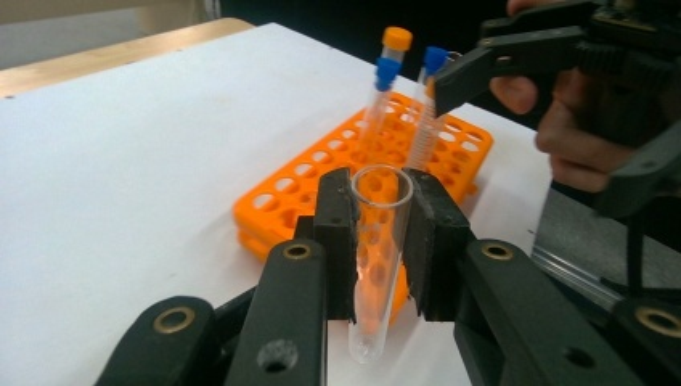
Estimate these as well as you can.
Would you say the orange cap at pixel (395, 39) is behind pixel (370, 55), depth-wise, from the camera's view? Reply YES or NO.
Answer:
NO
How far would I have to move to get from the orange cap at pixel (395, 39) to pixel (18, 203) in a straight line? [inches]
Answer:
12.3
What's the camera depth reading for pixel (283, 230)? [inches]
Answer:
8.6
